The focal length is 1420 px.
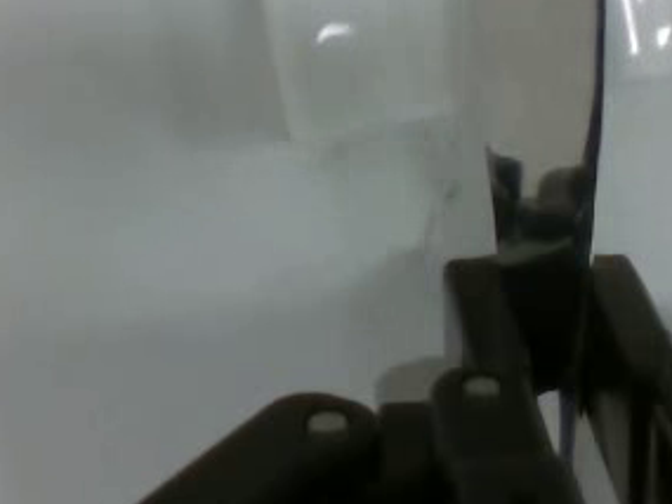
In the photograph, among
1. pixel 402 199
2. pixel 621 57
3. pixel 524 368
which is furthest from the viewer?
pixel 402 199

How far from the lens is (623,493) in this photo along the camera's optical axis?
16.6 cm

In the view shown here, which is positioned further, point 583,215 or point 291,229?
point 291,229

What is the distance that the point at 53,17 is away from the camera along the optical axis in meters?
0.227

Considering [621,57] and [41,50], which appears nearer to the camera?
[621,57]

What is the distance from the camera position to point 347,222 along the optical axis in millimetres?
224

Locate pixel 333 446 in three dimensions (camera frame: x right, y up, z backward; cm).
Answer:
(0.0, -1.9, -14.1)

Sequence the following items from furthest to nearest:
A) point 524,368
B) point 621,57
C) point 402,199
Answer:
point 402,199 → point 621,57 → point 524,368

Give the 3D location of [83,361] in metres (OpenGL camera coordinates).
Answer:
(-0.042, -0.018, -0.238)

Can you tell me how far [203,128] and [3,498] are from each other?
7.4 cm

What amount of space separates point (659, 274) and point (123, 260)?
3.34 inches

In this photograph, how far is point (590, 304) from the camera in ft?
0.598

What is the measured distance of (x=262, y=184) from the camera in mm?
225

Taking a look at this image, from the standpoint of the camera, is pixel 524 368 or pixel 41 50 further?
pixel 41 50

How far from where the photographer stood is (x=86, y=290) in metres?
0.235

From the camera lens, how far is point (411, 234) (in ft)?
0.730

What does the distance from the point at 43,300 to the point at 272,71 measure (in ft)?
0.181

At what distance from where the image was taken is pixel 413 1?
0.658 feet

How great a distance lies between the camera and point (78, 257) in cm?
23.4

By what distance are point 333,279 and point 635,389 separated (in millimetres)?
77

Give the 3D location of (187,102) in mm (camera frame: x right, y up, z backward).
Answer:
(-24, 24, -225)

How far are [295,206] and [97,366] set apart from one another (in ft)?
0.145
